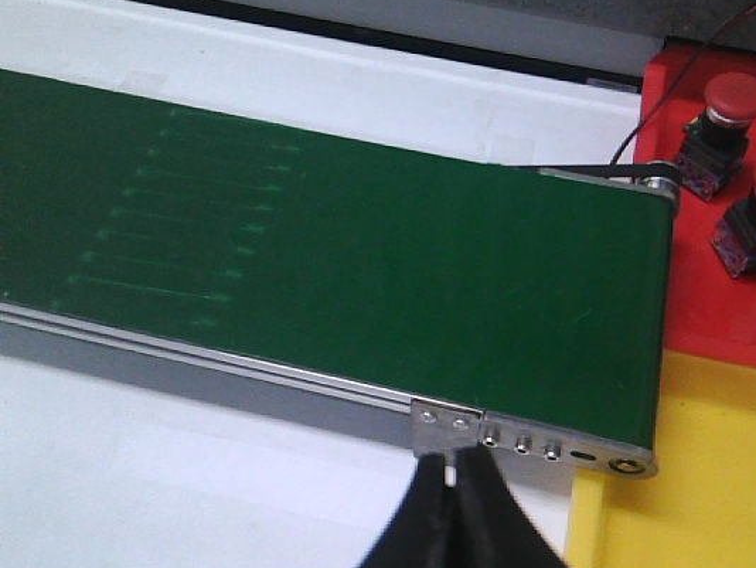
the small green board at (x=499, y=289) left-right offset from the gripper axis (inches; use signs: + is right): +0.8
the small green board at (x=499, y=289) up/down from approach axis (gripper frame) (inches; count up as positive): -1.5
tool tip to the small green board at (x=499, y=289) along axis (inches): 9.2
